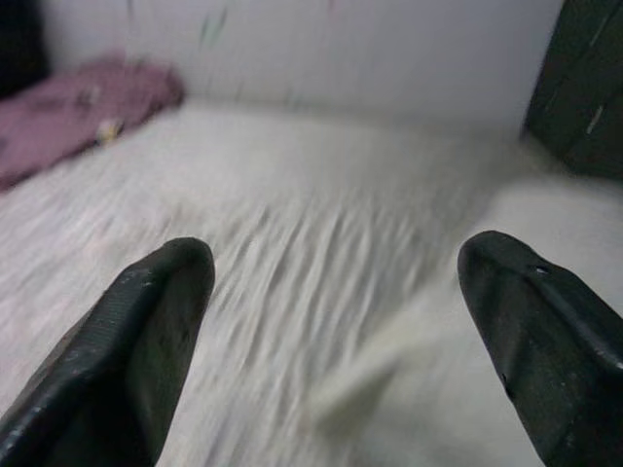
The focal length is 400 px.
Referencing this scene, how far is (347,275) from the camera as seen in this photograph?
61.0 centimetres

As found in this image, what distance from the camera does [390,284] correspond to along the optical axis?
598 mm

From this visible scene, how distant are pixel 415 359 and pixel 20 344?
1.452 ft

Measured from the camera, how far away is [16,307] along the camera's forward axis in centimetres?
50.9

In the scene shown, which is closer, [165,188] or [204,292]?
[204,292]

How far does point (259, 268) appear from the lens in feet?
2.01

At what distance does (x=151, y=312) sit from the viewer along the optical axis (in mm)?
66

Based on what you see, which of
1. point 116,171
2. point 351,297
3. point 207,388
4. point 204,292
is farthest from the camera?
point 116,171

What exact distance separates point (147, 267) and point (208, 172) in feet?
2.88

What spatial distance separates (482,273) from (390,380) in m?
0.28

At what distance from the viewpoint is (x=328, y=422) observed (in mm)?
358

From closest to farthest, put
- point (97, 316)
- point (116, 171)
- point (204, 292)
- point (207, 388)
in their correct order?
point (97, 316), point (204, 292), point (207, 388), point (116, 171)

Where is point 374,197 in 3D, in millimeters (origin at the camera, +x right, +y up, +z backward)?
(127, 76, -857)

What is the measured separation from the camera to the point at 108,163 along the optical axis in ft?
3.05

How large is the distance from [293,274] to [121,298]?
539 mm

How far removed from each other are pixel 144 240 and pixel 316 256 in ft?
0.94

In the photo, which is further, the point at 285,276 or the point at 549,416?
the point at 285,276

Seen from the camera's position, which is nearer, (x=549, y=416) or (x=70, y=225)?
(x=549, y=416)

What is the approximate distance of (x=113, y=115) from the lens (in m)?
1.17

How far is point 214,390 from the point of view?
42.1cm

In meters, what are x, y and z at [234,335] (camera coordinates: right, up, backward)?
(-0.100, -0.127, -0.491)

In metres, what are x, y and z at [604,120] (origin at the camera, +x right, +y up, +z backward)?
(0.629, 0.244, -0.864)
